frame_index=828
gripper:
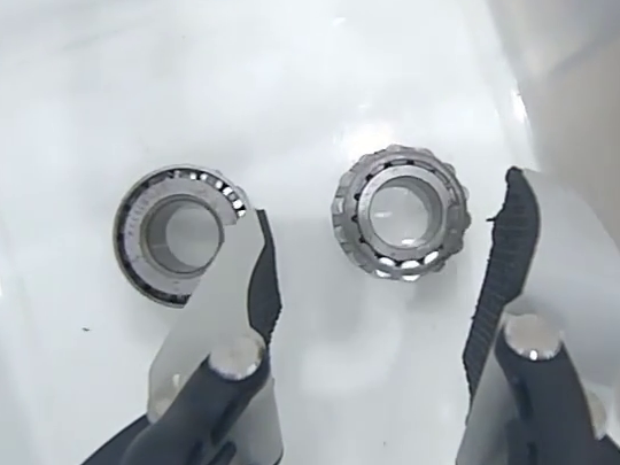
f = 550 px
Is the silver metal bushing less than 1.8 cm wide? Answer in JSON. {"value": false}
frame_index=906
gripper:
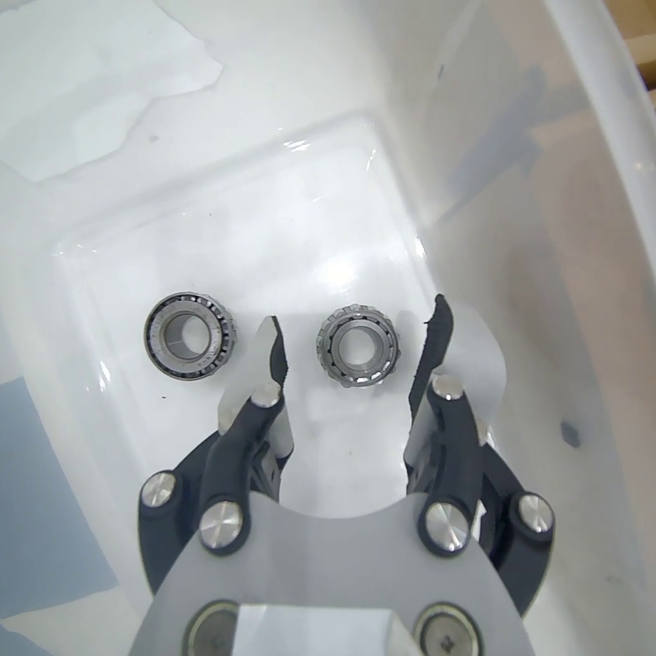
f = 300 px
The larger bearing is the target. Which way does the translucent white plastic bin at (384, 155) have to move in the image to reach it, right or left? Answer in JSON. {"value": "left"}
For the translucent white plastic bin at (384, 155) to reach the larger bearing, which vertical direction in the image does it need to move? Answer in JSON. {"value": "down"}
